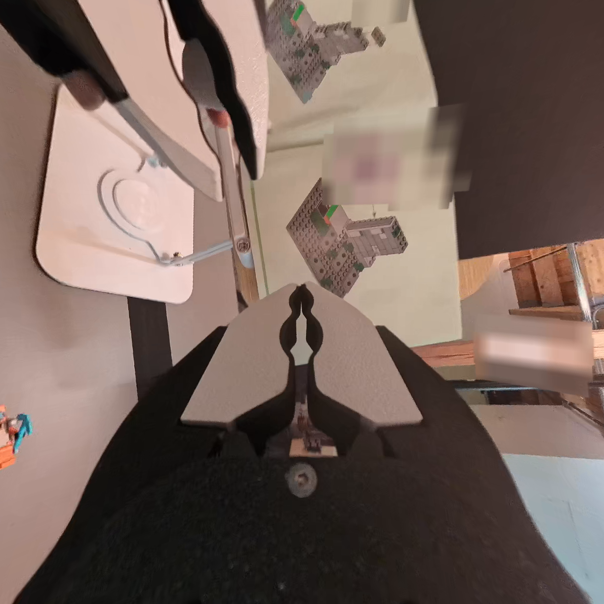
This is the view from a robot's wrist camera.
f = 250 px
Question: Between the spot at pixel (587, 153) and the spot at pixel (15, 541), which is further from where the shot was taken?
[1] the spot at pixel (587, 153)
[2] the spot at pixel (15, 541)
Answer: 1

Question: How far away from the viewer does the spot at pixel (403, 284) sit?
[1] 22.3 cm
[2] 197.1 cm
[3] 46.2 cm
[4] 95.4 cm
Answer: 1

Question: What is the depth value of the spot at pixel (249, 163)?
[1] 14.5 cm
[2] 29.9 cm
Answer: 1

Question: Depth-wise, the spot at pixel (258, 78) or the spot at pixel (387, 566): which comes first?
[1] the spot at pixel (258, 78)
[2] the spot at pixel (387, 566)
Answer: 2

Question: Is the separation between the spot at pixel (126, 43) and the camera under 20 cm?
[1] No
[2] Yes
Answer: 2

